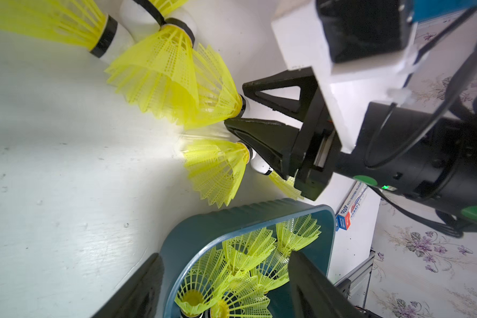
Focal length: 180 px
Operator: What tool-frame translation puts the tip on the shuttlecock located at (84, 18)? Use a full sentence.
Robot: To bring the fingertips to the shuttlecock located at (84, 18), the gripper must move 0.086 m to the left, 0.109 m up and 0.068 m forward.
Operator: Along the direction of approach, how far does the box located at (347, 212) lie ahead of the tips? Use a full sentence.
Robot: Ignoring sideways offset, the box located at (347, 212) is ahead of the fingertips along the gripper's axis by 0.243 m.
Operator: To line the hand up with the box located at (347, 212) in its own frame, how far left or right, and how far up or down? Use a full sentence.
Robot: The alignment correction needed for the box located at (347, 212) in the gripper frame is 0.263 m to the right and 0.192 m down.
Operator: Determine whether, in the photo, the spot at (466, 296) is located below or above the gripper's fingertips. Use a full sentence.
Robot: In the photo, the spot at (466, 296) is below the gripper's fingertips.
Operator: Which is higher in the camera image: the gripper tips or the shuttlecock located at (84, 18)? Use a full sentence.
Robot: The shuttlecock located at (84, 18) is higher in the camera image.
